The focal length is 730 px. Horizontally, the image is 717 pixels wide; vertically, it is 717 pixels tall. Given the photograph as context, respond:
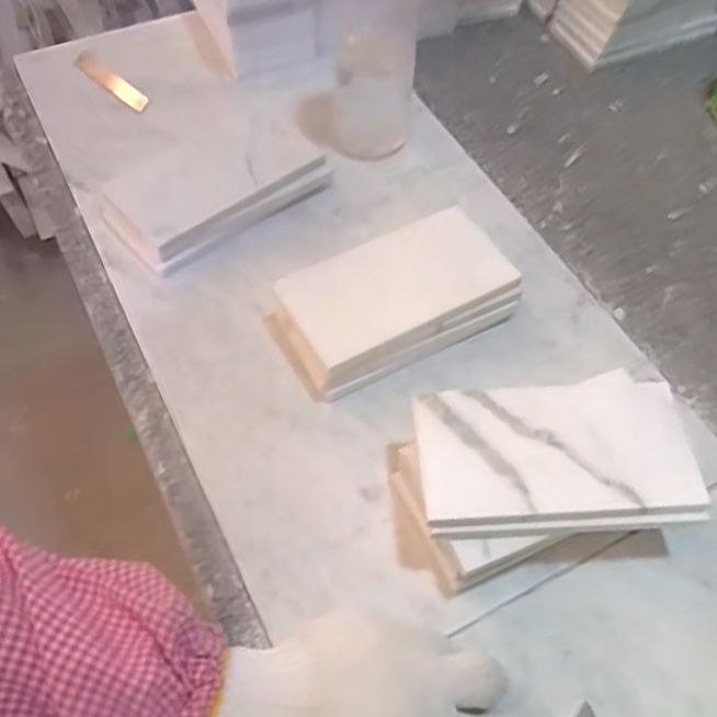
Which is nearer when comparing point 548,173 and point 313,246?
point 313,246

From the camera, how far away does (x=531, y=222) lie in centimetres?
58.5

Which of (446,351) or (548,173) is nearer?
(446,351)

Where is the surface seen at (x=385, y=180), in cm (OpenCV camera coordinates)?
(2.1, -14.3, 58.6)

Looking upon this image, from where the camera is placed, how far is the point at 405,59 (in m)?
0.586

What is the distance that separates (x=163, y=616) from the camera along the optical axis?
1.028 ft

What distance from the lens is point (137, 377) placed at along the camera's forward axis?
490 millimetres

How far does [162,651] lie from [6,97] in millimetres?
536

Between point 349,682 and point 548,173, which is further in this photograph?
point 548,173

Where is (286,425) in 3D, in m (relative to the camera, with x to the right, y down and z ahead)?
(-0.045, 0.042, 0.461)

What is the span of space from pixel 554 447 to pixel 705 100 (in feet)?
1.523

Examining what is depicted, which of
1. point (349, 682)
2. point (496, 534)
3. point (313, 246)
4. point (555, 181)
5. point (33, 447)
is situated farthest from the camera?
point (33, 447)

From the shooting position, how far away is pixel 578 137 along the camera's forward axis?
646 millimetres

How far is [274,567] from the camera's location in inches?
16.19

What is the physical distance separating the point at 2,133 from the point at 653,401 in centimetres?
139.3

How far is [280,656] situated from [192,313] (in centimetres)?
25.0

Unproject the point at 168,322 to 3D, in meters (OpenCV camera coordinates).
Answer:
(-0.131, -0.025, 0.505)

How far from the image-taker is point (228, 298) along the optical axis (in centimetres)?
51.6

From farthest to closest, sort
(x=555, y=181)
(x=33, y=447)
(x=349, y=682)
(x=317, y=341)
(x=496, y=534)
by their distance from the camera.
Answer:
(x=33, y=447), (x=555, y=181), (x=317, y=341), (x=496, y=534), (x=349, y=682)

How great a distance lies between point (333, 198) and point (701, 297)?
0.288 metres

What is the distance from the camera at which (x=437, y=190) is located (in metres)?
0.591

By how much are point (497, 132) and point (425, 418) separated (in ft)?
1.138

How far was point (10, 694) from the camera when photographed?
286mm
